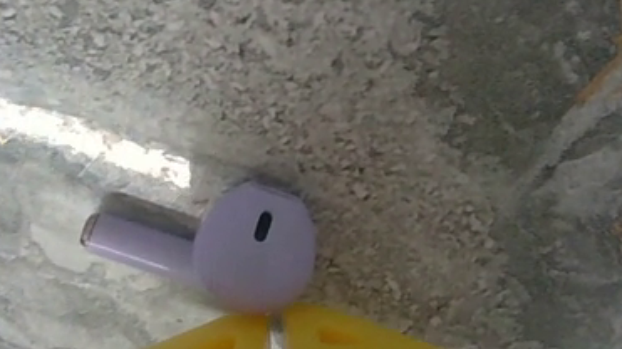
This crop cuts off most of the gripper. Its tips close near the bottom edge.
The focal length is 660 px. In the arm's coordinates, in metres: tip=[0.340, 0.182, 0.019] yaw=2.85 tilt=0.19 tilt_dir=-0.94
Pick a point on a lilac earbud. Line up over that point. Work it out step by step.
Lilac earbud: at (250, 254)
Going straight down, the gripper lands at: (280, 316)
Error right in the image ≈ -0.003 m
Error up in the image ≈ 0.016 m
Image right, in the arm's axes = (cos(yaw), sin(yaw)) = (cos(2.85), sin(2.85)) = (-0.958, 0.287)
Image up, in the arm's axes = (-sin(yaw), cos(yaw)) = (-0.287, -0.958)
Move = error right * image right + error up * image up = -0.003 * (-0.958, 0.287) + 0.016 * (-0.287, -0.958) = (-0.002, -0.016) m
Target = tip + move = (0.340, 0.182) + (-0.002, -0.016) = (0.338, 0.166) m
Distance to move = sqrt((-0.002)^2 + (-0.016)^2) = 0.016 m
Lined up already (within 0.02 m)? 0.016 < 0.02, so yes
